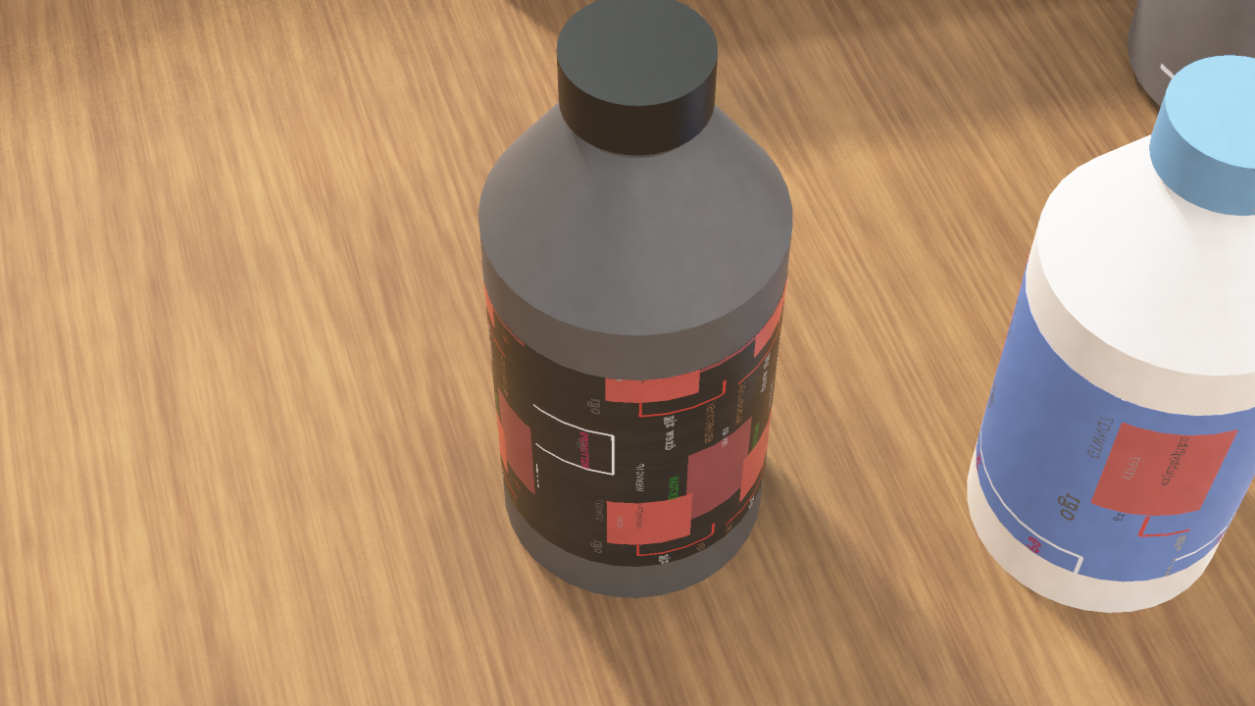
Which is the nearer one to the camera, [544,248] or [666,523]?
[544,248]

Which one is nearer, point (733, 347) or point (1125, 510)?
point (733, 347)

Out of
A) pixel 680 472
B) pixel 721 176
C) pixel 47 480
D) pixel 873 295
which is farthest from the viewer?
pixel 873 295

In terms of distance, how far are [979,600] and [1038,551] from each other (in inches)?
0.81

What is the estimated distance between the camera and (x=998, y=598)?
433 millimetres

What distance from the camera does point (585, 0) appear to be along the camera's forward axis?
0.561 meters

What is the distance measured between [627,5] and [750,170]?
0.042 metres

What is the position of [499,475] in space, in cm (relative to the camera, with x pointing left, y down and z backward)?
(3.2, 3.1, -45.4)

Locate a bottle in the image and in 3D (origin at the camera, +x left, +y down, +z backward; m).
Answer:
(634, 308), at (-0.001, -0.009, -0.348)

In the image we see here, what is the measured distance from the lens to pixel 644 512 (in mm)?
402

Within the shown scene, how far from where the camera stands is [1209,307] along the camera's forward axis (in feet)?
1.149

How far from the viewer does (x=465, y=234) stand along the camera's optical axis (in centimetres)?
50.2

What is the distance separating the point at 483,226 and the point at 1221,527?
18.5cm

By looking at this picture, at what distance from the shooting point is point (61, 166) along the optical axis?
1.698 ft

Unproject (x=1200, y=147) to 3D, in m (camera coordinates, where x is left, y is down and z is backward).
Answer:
(-0.107, -0.038, -0.334)

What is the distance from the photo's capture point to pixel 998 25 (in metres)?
0.555

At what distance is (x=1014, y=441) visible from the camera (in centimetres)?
40.7

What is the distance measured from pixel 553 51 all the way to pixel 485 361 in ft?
0.390
